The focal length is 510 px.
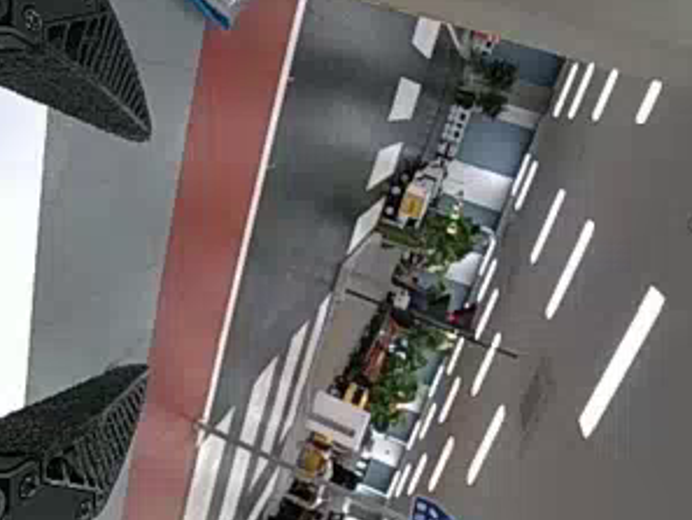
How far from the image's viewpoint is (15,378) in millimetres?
427

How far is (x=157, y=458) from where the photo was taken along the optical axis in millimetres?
2993

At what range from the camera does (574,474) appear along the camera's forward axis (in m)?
3.958

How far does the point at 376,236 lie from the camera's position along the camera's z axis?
875.7 centimetres

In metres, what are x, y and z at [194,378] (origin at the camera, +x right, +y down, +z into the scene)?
(-0.944, 0.740, 3.143)

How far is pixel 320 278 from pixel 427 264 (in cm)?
370.5

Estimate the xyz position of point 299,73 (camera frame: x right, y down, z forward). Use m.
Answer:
(-0.281, -1.122, 3.009)

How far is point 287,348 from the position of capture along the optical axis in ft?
18.103

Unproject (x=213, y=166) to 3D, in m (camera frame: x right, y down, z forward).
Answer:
(-0.632, -0.444, 2.388)

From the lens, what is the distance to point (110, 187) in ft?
5.617

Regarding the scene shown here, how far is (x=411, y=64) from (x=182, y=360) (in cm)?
514.2

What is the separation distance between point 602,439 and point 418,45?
511.2cm

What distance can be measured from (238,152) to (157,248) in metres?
0.720

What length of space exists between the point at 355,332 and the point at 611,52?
8964 mm

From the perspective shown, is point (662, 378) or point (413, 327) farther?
point (413, 327)

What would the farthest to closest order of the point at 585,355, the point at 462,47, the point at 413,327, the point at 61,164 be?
1. the point at 413,327
2. the point at 462,47
3. the point at 585,355
4. the point at 61,164

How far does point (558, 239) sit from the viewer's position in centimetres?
730.2

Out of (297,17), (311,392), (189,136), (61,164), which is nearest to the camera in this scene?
(61,164)

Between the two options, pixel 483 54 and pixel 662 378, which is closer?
pixel 662 378

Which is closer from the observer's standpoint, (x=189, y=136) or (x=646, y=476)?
(x=189, y=136)

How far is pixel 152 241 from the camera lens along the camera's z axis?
6.874ft

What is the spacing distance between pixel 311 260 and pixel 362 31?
7.241ft

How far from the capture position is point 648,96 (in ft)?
17.863
